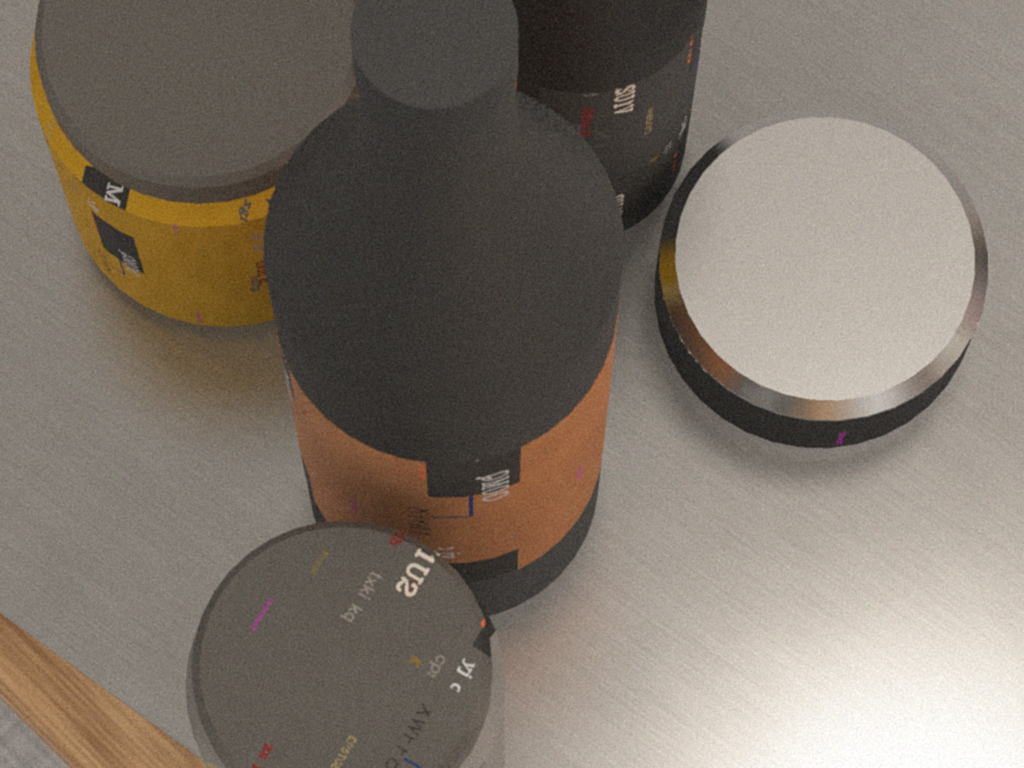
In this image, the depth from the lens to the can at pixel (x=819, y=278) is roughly 88cm.
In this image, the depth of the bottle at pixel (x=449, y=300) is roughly 68cm.
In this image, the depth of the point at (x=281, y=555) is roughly 75cm.
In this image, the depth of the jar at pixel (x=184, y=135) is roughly 82cm.
